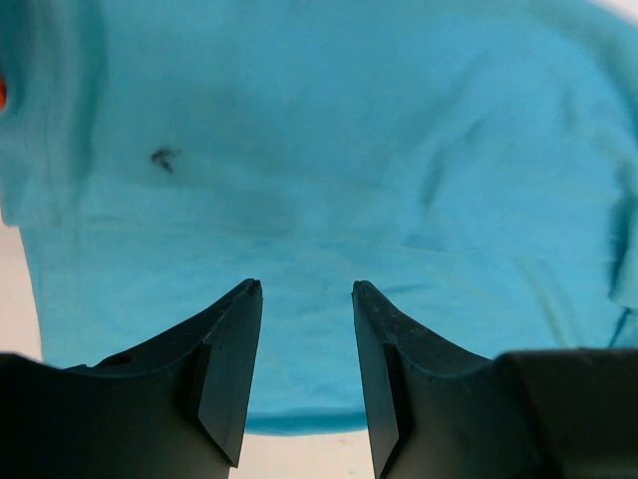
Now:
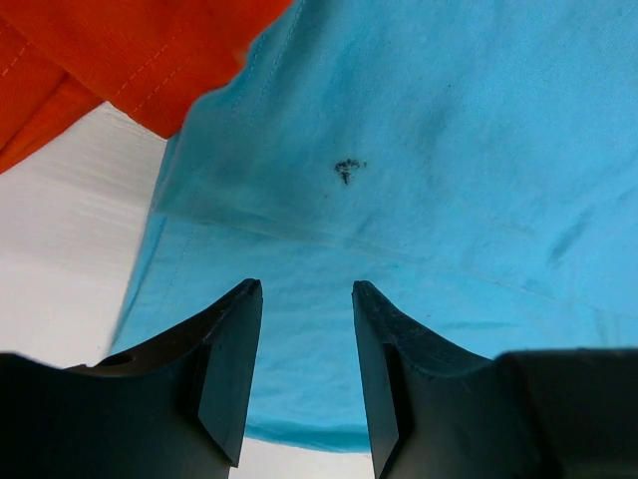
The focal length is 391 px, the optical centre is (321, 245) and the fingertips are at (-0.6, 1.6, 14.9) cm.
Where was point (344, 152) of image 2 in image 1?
[153, 144]
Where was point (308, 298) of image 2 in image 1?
[197, 285]
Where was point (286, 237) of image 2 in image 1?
[147, 230]
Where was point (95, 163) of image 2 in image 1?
out of view
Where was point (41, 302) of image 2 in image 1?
out of view
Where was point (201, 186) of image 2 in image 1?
[40, 196]
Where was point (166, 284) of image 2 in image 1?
[61, 289]
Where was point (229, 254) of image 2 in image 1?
[106, 255]
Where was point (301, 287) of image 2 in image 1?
[185, 276]
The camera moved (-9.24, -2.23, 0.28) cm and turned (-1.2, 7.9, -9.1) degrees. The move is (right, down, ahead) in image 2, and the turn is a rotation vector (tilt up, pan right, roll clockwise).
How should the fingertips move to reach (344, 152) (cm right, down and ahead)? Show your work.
Same point in image 1: (153, 144)
Lens distortion: small
Corrected for the turn = (153, 144) rotated by (1.2, -7.9, 9.1) degrees = (104, 96)
Shift in x = 104 - 344 = -240 px
Pixels from centre = 104 - 321 = -217 px
Depth = (focal length * move right - pixels from centre * move ahead) / shift = (391 * (-9.24) - (-217) * 0.28) / (-240) = (-3612.84 - (-60.76)) / (-240) = -3552.08 / (-240) = 14.8 cm
Right of the camera = (x - centre x) * depth / focal length = (344 - 321) * 14.8 / 391 = 0.9 cm
Down from the camera = (y - centre y) * depth / focal length = (152 - 245) * 14.8 / 391 = -3.5 cm
From the fingertips = (right, down, depth) - fingertips = (0.9, -3.5, 14.8) - (-0.6, 1.6, 14.9) = (1.5, -5.1, -0.1) cm
Between the fingers? no
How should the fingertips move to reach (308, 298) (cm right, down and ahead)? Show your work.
Same point in image 1: (197, 285)
Lens distortion: small
Corrected for the turn = (197, 285) rotated by (1.2, -7.9, 9.1) degrees = (130, 253)
Shift in x = 130 - 308 = -178 px
Pixels from centre = 130 - 321 = -191 px
Depth = (focal length * move right - pixels from centre * move ahead) / shift = (391 * (-9.24) - (-191) * 0.28) / (-178) = (-3612.84 - (-53.48)) / (-178) = -3559.36 / (-178) = 20.0 cm
Right of the camera = (x - centre x) * depth / focal length = (308 - 321) * 20.0 / 391 = -0.7 cm
Down from the camera = (y - centre y) * depth / focal length = (298 - 245) * 20.0 / 391 = 2.7 cm
From the fingertips = (right, down, depth) - fingertips = (-0.7, 2.7, 20.0) - (-0.6, 1.6, 14.9) = (-0.1, 1.1, 5.1) cm
Between the fingers? no
